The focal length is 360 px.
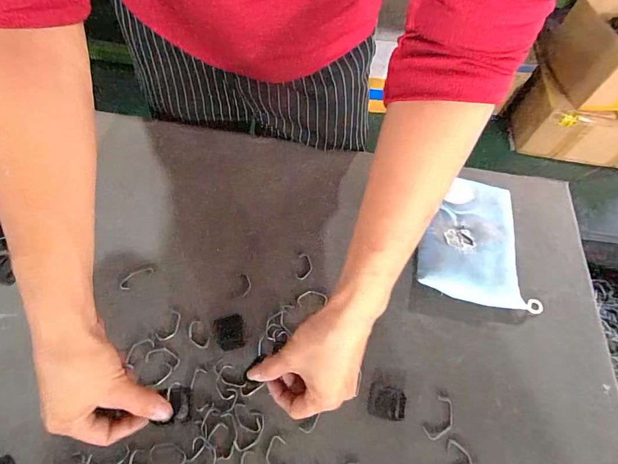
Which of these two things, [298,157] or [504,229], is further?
[298,157]

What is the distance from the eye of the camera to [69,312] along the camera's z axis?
23.3 centimetres

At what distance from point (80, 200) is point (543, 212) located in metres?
0.529

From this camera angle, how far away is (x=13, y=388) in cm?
33.0

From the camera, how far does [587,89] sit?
1.206m

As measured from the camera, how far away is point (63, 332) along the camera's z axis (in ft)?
0.754

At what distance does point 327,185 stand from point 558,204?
0.310 metres

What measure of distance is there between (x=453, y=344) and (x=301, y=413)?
0.187m

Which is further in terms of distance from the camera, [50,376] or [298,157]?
[298,157]

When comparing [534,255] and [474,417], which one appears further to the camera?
[534,255]

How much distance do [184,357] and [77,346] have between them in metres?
0.137

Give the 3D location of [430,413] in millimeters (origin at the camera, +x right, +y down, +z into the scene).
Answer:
(118, 179, 357)

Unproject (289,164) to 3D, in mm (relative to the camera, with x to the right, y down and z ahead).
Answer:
(-28, -91, 492)

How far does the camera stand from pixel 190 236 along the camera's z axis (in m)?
0.427

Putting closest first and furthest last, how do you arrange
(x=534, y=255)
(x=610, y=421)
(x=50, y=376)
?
(x=50, y=376), (x=610, y=421), (x=534, y=255)

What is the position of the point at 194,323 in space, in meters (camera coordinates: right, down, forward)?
(-0.123, 0.097, 0.373)

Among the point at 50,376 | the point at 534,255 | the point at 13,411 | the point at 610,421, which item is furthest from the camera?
the point at 534,255

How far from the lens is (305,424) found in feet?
1.110

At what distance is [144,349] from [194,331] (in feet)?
0.169

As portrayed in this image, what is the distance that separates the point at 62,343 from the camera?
9.03 inches

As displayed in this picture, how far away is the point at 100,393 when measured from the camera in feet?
0.798

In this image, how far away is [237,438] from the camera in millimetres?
326

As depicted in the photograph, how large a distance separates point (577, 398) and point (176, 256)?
1.482ft
